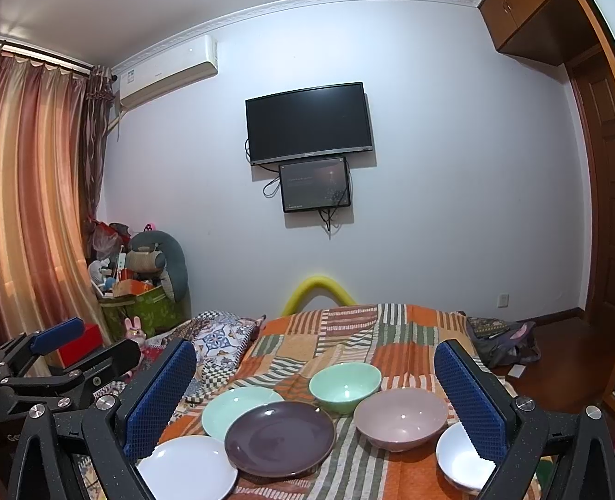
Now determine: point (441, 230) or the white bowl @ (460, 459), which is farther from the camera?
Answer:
Point (441, 230)
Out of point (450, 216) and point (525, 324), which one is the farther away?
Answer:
Point (450, 216)
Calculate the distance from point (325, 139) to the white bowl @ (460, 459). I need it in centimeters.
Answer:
161cm
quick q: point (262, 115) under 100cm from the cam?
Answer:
No
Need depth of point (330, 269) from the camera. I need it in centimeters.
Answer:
175cm
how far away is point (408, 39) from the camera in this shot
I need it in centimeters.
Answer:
146cm
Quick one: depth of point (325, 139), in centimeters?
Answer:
158cm
